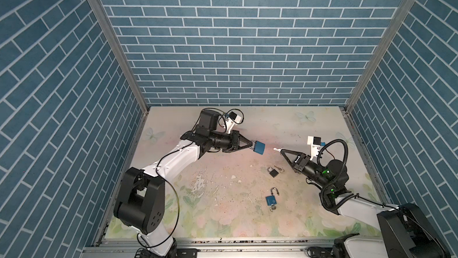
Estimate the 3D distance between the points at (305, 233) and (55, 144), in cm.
90.2
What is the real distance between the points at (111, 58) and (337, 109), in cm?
120.1
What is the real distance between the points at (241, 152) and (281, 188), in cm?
25.6
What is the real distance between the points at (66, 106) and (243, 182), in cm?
70.4
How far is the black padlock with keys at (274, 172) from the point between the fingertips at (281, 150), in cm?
21.5
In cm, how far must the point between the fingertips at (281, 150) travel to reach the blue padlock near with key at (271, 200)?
23.4
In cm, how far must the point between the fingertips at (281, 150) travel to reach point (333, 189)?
21.5
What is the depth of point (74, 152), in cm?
73.0
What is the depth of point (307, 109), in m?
1.246
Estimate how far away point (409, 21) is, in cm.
83.8
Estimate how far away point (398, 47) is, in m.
0.891
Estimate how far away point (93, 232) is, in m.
0.830
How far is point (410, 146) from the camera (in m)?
0.826
